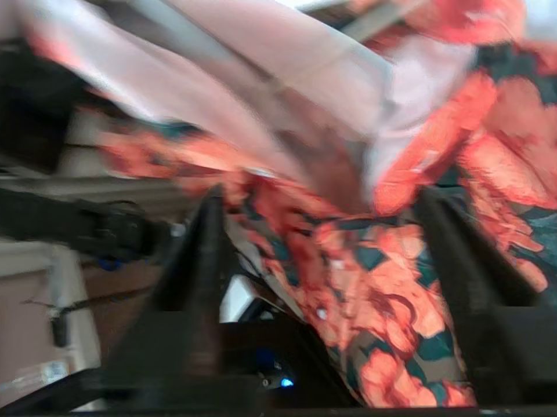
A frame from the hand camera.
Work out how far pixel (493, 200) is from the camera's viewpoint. 27.5 cm
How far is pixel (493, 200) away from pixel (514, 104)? 7.1 cm
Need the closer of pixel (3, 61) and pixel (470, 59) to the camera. pixel (3, 61)
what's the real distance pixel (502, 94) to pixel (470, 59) 3.8 cm
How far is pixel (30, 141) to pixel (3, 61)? 4.8 cm
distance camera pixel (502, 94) 26.4 cm
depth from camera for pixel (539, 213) 25.3 cm
